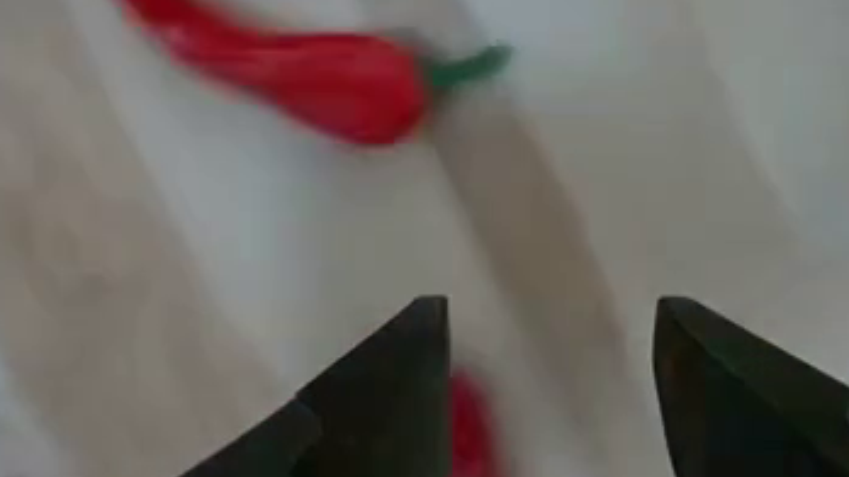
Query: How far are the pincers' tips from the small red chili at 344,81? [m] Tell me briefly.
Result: The small red chili at 344,81 is located 0.046 m from the end effector's fingertips.
